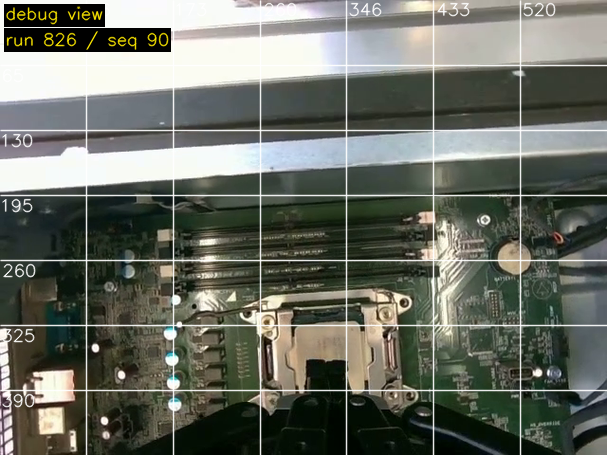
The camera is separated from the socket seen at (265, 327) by 21.8 cm.
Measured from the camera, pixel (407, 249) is 22.2 cm away.
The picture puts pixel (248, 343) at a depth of 22.5 cm.
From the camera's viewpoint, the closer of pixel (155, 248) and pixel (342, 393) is pixel (342, 393).
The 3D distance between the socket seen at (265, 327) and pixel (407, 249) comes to 9.5 cm.
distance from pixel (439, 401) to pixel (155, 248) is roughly 19.4 cm
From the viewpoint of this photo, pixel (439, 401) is 22.4 cm away.
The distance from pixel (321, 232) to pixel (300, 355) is 7.3 cm.
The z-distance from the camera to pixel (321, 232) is 22.5 cm.
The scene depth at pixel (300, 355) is 21.7 cm.
